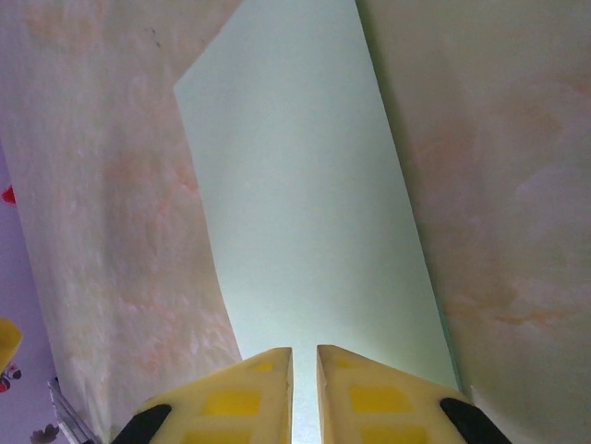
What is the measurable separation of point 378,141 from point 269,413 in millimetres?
69

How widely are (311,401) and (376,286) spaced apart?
0.060 metres

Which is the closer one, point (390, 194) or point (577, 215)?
point (577, 215)

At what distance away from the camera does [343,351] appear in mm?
86

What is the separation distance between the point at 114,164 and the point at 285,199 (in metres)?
0.157

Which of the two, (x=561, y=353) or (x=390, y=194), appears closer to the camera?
(x=561, y=353)

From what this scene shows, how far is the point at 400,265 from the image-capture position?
3.84 inches

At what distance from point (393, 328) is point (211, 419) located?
6.0 cm

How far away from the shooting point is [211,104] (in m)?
0.145

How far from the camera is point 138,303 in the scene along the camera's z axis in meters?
0.242

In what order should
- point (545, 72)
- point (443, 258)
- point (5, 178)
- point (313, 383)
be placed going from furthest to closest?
point (5, 178) → point (313, 383) → point (443, 258) → point (545, 72)

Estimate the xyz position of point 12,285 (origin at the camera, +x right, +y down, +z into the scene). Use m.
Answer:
(-0.461, 0.101, 0.573)

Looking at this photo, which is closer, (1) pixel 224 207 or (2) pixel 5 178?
(1) pixel 224 207

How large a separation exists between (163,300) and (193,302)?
0.119ft

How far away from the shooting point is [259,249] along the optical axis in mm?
139

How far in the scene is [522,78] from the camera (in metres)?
0.071

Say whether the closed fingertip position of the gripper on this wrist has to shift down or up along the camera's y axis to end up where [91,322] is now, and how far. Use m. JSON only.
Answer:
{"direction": "down", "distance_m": 0.058}

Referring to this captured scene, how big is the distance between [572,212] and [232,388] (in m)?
0.075

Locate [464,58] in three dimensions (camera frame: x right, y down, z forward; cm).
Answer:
(3.6, -3.6, 7.8)

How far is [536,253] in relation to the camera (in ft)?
0.244

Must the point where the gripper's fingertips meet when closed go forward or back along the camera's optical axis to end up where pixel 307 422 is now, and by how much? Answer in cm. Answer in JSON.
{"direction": "forward", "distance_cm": 4.5}

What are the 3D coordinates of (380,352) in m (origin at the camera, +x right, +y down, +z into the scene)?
(0.025, 0.039, 0.107)

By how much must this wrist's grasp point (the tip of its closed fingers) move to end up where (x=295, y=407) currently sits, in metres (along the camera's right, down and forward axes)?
(-0.003, 0.037, 0.048)

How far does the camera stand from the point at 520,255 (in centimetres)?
7.7

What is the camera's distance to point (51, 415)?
0.611 m

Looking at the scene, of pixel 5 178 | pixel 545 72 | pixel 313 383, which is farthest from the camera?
pixel 5 178

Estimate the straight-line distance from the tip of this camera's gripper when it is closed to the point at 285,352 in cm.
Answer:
1.0
